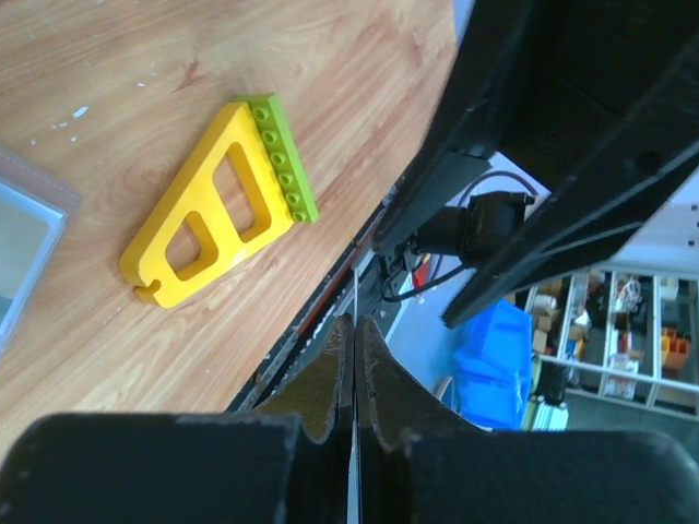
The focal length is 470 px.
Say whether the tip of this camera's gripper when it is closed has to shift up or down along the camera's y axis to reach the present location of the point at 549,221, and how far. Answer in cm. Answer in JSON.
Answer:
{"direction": "up", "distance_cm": 3.2}

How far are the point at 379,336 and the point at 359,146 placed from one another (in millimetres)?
372

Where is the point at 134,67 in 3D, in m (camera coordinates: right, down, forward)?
(-0.110, -0.100, 0.245)

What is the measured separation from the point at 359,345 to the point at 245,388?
0.891 ft

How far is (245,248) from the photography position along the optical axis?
1.023 ft

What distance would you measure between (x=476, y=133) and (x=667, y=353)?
4736mm

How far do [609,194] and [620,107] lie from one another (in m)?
0.029

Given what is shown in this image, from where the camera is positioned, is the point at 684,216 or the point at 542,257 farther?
the point at 684,216

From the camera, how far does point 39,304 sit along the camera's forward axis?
0.216 meters

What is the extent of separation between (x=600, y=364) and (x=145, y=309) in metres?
4.436

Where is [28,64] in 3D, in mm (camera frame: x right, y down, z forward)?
(-136, -83, 201)

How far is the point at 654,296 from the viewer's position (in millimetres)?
4225

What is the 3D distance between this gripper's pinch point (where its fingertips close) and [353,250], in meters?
0.334

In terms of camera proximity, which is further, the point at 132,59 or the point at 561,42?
the point at 132,59

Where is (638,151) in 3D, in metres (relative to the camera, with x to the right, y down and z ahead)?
(0.083, -0.032, 0.133)

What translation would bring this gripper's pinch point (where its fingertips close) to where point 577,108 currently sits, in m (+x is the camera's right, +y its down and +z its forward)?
(0.074, -0.070, 0.006)

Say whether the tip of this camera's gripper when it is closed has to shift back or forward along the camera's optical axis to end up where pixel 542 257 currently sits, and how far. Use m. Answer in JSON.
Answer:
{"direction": "forward", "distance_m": 0.019}

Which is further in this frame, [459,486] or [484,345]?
[484,345]

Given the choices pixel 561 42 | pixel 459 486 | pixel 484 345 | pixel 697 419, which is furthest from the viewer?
pixel 697 419

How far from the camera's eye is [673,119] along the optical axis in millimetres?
125

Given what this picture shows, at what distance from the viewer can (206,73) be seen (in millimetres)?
287

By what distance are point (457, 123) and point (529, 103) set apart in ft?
0.093

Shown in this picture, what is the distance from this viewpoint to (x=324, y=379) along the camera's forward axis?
91 mm

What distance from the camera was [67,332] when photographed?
229 millimetres

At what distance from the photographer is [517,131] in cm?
17.3

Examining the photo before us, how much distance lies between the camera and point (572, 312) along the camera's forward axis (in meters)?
4.309

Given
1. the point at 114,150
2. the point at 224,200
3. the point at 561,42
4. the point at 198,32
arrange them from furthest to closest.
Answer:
the point at 224,200
the point at 198,32
the point at 114,150
the point at 561,42
